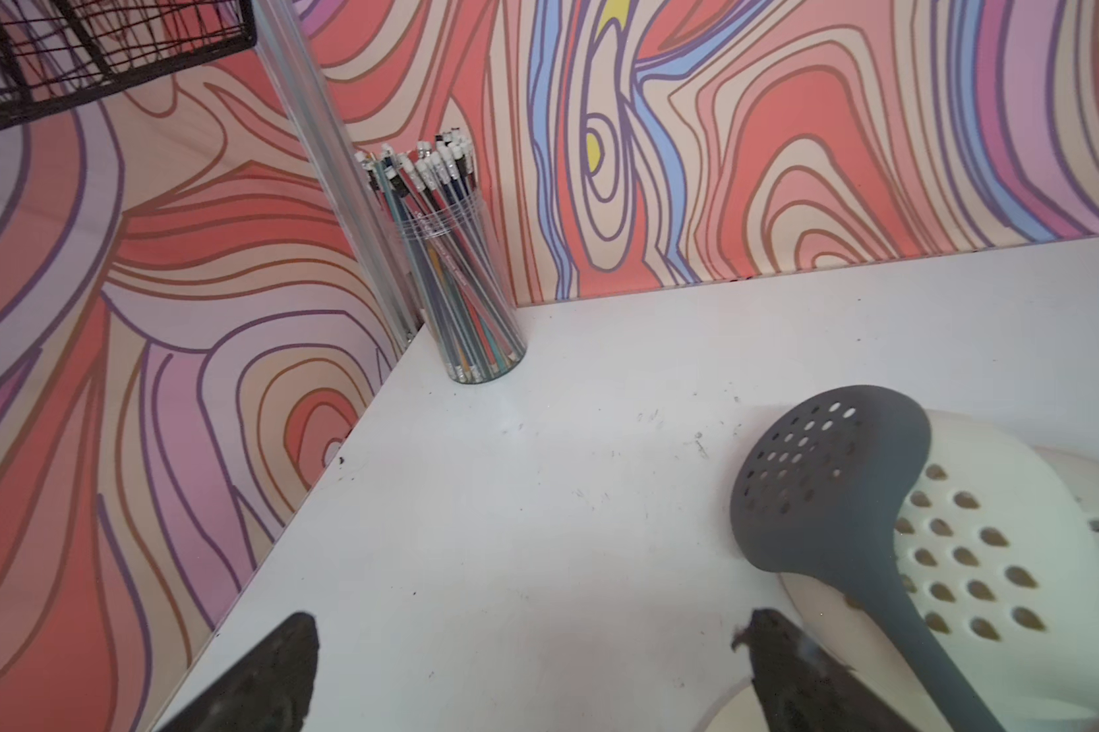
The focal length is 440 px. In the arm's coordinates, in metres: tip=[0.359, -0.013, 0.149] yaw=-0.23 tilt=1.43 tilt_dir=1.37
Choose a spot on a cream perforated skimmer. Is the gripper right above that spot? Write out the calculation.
Cream perforated skimmer: pixel (1024, 505)
Going straight down, the gripper lands: below the image
Offset right in the image ≈ 0.165 m
Offset up in the image ≈ 0.056 m
Image right, in the arm's axes = (cos(yaw), sin(yaw)) = (cos(-0.23), sin(-0.23)) = (0.974, -0.228)
Image up, in the arm's axes = (-sin(yaw), cos(yaw)) = (0.228, 0.974)
Move = offset right × image right + offset up × image up = 0.165 × (0.974, -0.228) + 0.056 × (0.228, 0.974) = (0.173, 0.017) m
Target = tip + move = (0.359, -0.013) + (0.173, 0.017) = (0.532, 0.004) m
Length of the move = √(0.173² + 0.017²) = 0.174 m
Lined up (within 0.02 m)? 0.174 ≥ 0.02, so no
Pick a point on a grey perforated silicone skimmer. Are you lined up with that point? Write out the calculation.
Grey perforated silicone skimmer: pixel (830, 479)
Going straight down, the gripper lands: below the image
Offset right in the image ≈ 0.119 m
Offset up in the image ≈ 0.088 m
Image right, in the arm's axes = (cos(yaw), sin(yaw)) = (cos(-0.23), sin(-0.23)) = (0.974, -0.228)
Image up, in the arm's axes = (-sin(yaw), cos(yaw)) = (0.228, 0.974)
Move = offset right × image right + offset up × image up = 0.119 × (0.974, -0.228) + 0.088 × (0.228, 0.974) = (0.136, 0.059) m
Target = tip + move = (0.359, -0.013) + (0.136, 0.059) = (0.495, 0.046) m
Length of the move = √(0.136² + 0.059²) = 0.148 m
Lined up (within 0.02 m)? 0.148 ≥ 0.02, so no
